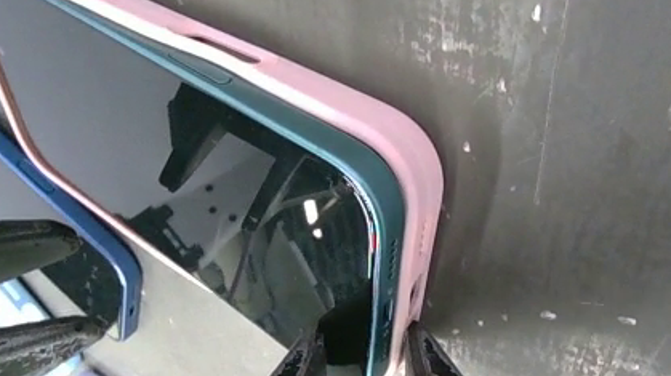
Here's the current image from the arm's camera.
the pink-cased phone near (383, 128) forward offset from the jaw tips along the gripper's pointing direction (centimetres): 0.9
